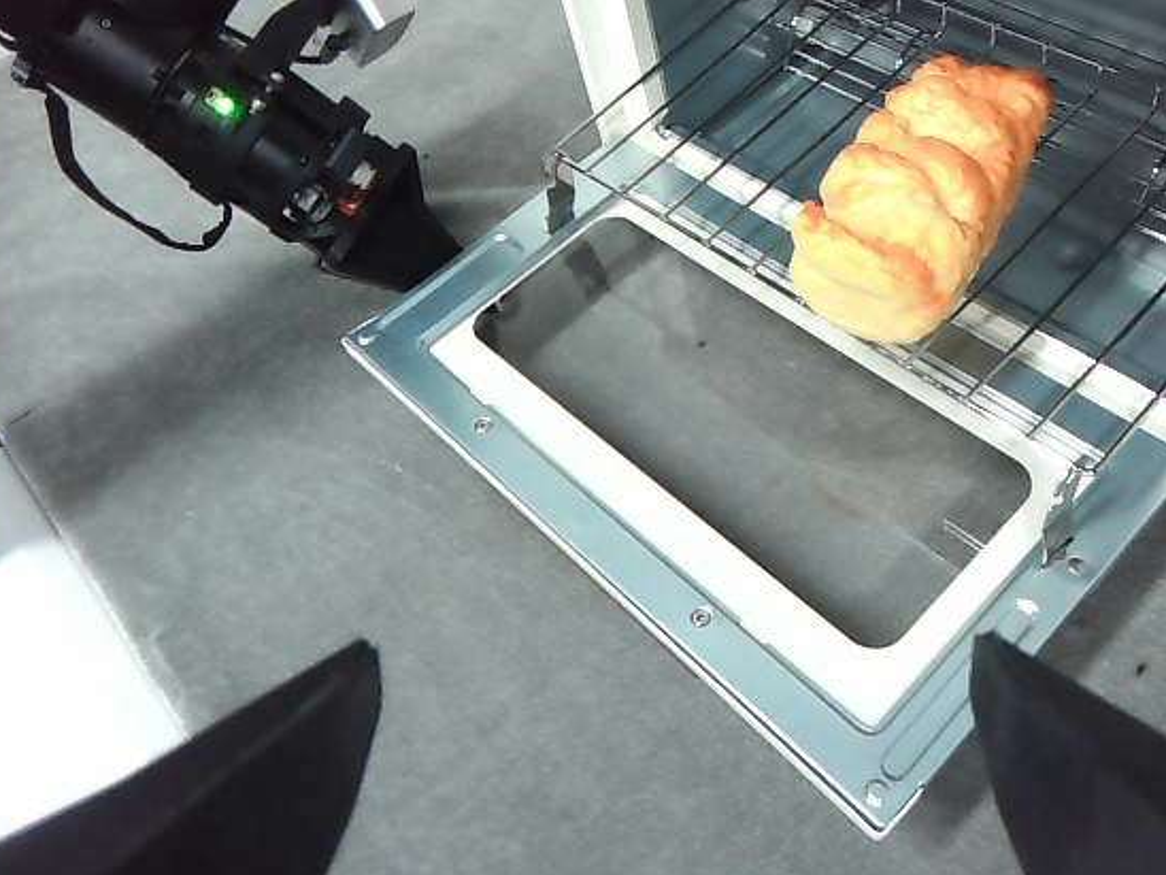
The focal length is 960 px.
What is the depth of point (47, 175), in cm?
59.4
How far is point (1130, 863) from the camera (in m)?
0.086
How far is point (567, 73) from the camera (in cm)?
56.7
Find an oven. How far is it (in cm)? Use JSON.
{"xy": [815, 505], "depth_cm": 38.2}
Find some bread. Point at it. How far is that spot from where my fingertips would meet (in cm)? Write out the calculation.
Where the fingertips would meet: at (682, 668), depth ≈ 12.3 cm
Bread: at (920, 194), depth ≈ 29.3 cm
Forward = object depth − fingertip depth = 29.3 − 12.3 = 17.0 cm
Right of the fingertips ≈ 7.4 cm
Down from the fingertips ≈ -10.4 cm
Straight-line distance = √(forward² + right² + down²) = √(17.0² + 7.4² + (-10.4)²) = 21.3 cm
